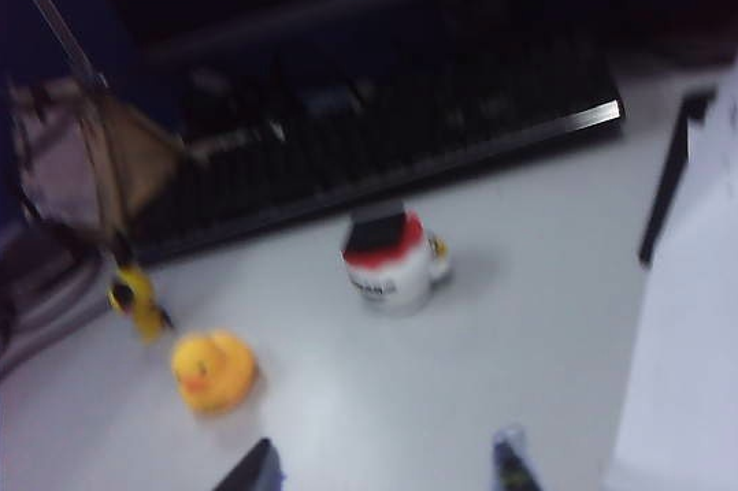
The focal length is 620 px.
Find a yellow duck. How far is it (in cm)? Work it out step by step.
Location: (212, 364)
Edge pixels: (208, 332), (221, 412)
Size in the image = √((221 - 208)² + (412 - 332)²) = 81 px
Actual size ≈ 4.7 cm
Depth = focal length · actual size / size in the image = 620 · 4.7 / 81 = 36.0 cm
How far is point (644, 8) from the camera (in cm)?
62.1
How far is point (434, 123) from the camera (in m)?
0.52
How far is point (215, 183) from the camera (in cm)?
56.7
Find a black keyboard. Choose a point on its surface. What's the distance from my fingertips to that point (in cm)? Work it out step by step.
Where the fingertips would meet: at (383, 446), depth ≈ 9.6 cm
Black keyboard: at (408, 130), depth ≈ 51.9 cm
Forward = object depth - fingertip depth = 51.9 - 9.6 = 42.3 cm
Right of the fingertips ≈ -1.9 cm
Down from the fingertips ≈ -9.9 cm
Total distance = √(forward² + right² + down²) = √(42.3² + (-1.9)² + (-9.9)²) = 43.5 cm
